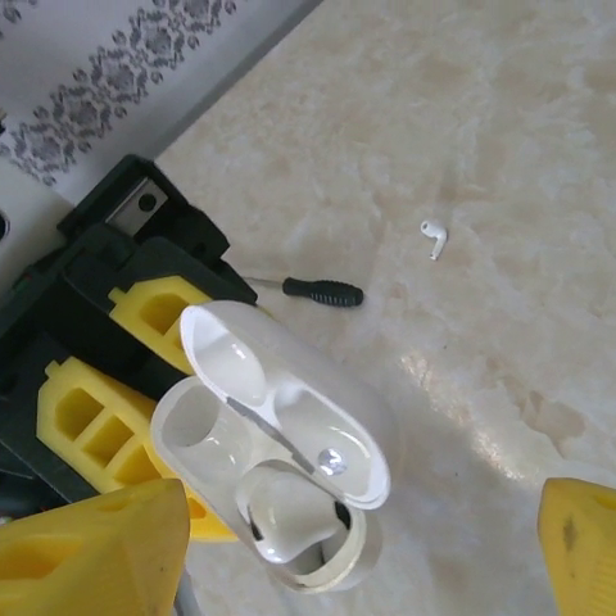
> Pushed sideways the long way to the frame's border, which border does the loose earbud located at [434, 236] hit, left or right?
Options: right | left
left
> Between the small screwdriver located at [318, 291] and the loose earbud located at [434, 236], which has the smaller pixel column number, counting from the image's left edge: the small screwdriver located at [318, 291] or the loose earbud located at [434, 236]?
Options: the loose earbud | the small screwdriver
the small screwdriver
